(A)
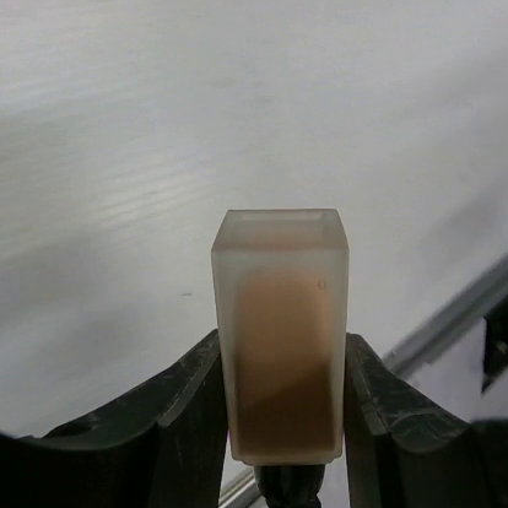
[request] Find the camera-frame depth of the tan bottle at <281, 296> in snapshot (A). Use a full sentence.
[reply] Looking through the camera, the tan bottle at <281, 296> in snapshot (A) is about 11.3cm away.
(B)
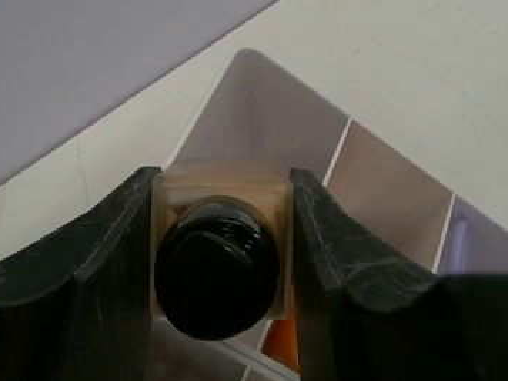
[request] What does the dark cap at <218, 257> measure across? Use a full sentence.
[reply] The width of the dark cap at <218, 257> is 2.6cm.
